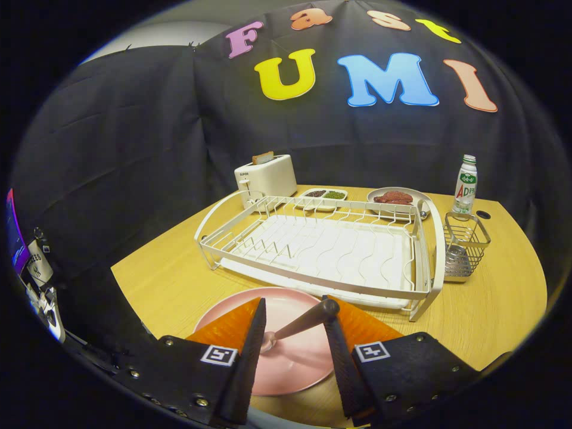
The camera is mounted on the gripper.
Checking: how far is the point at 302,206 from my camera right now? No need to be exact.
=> around 0.61 m
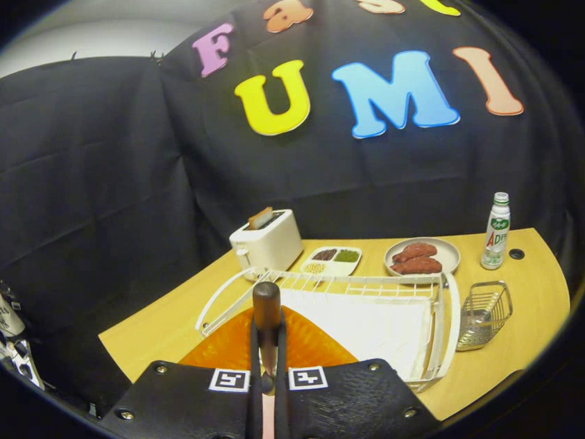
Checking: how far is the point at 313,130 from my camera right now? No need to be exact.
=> around 0.73 m
